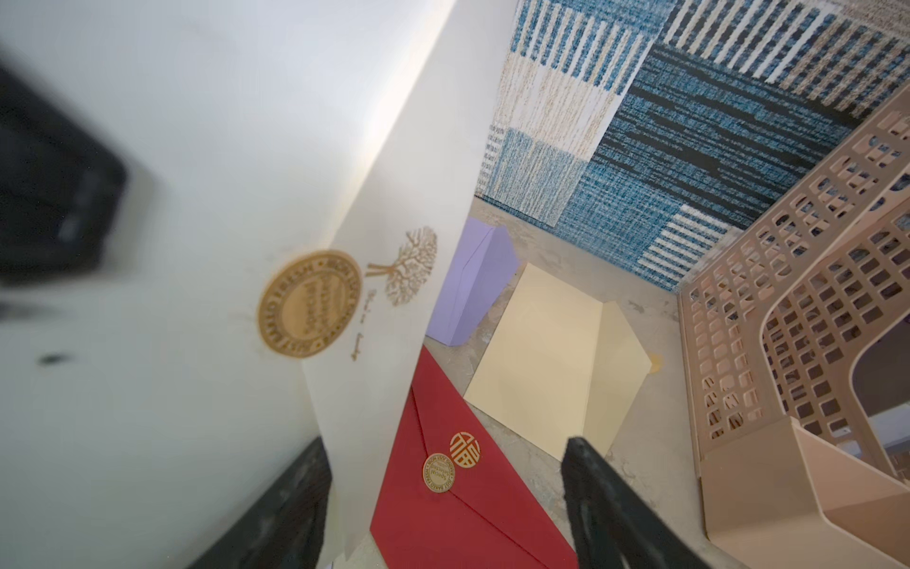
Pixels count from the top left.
[request] Scanning this photo from bottom to top, which of the cream envelope at x=564, y=366 or the red envelope at x=481, y=524 do you reach last? Return JSON.
[reply] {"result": "the cream envelope"}
[request] Measuring in pixels up from the bottom edge of the photo, is the cream envelope at x=564, y=366 at a lesser height than the gold seal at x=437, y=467? Return JSON.
[reply] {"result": "no"}
[request] Would the red envelope at x=481, y=524 take up more of the picture if it were relocated to the cream envelope at x=564, y=366's position? Return JSON.
[reply] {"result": "no"}
[request] To touch the cream envelope at x=564, y=366, would the camera have to travel farther than the red envelope at x=481, y=524 is from it? Return JSON.
[reply] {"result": "yes"}
